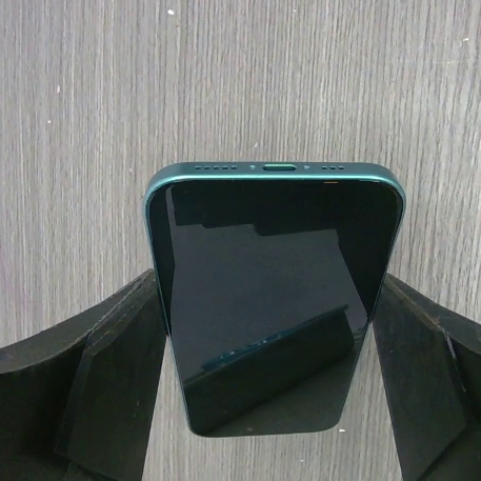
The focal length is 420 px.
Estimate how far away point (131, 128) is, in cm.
24.5
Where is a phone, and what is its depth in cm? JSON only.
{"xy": [272, 252], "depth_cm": 11.6}
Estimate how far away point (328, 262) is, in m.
0.119
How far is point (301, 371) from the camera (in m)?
0.151
